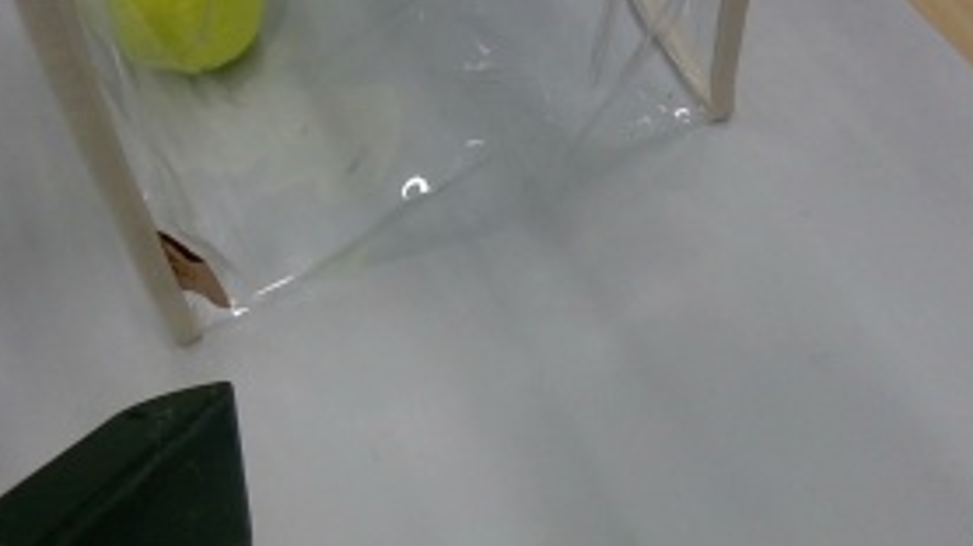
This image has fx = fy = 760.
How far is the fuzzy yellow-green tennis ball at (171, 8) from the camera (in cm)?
28.4
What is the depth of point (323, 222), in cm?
29.9
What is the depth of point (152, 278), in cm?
24.3
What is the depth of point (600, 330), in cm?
28.0
